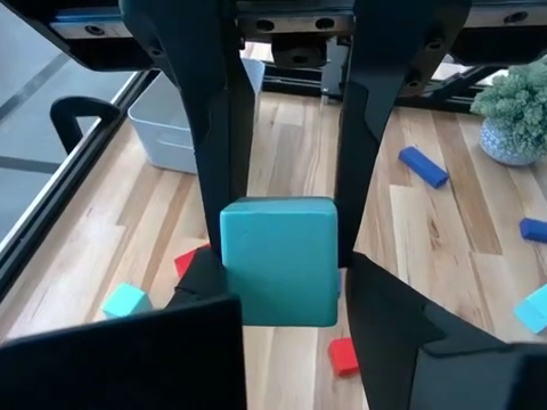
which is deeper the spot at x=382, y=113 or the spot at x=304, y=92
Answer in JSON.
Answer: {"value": "spot at x=304, y=92"}
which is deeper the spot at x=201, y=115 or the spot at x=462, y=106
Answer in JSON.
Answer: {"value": "spot at x=462, y=106"}
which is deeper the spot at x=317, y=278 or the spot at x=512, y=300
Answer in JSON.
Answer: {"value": "spot at x=512, y=300"}
